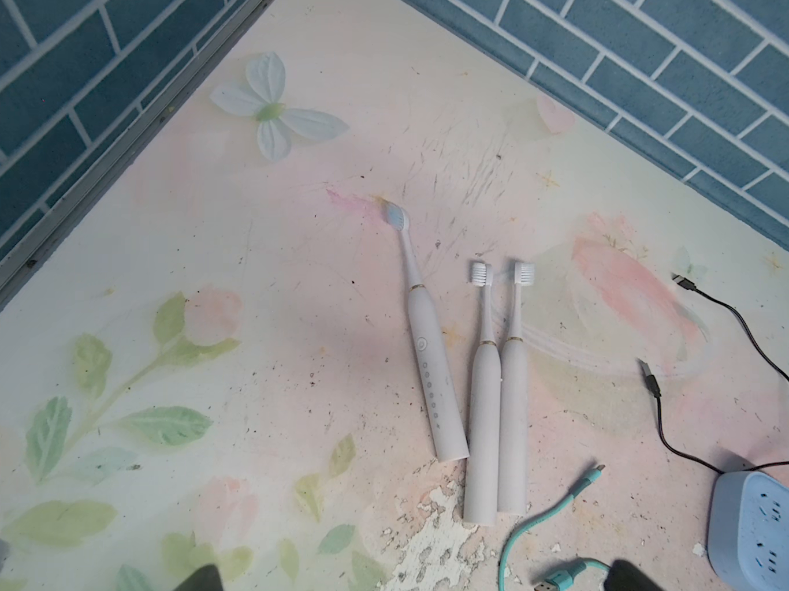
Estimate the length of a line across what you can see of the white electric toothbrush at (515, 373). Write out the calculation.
Physical size ≈ 21.1 cm
Opposite edges: (510, 513), (519, 262)
Size in the image = √((519 - 510)² + (513 - 262)²) = 251 px
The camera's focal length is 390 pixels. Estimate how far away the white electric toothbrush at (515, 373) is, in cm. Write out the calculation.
Distance = focal length × physical size / size in the image = 390 × 21.1 / 251 = 32.8 cm
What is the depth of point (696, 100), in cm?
43.1
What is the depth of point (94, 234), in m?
0.29
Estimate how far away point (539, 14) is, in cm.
41.4
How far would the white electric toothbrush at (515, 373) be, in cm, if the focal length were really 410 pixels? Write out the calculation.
Distance = focal length × physical size / size in the image = 410 × 21.1 / 251 = 34.5 cm
